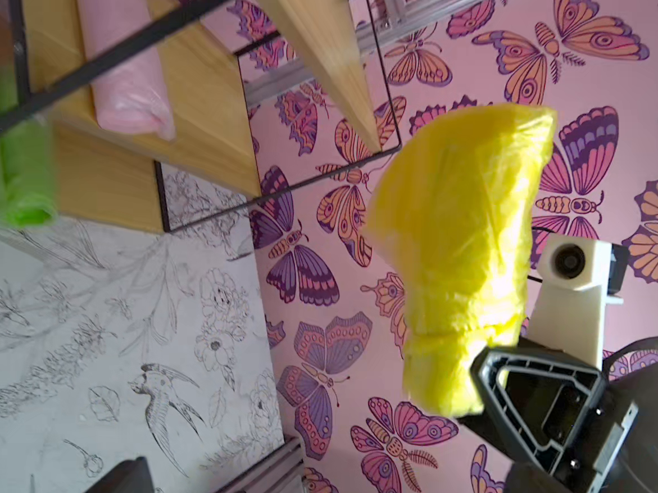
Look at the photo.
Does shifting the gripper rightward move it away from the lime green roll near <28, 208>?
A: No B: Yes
B: Yes
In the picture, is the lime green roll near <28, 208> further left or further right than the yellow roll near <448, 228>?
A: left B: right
A: left
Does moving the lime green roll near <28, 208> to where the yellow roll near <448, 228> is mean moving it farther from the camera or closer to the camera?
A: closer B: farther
A: closer
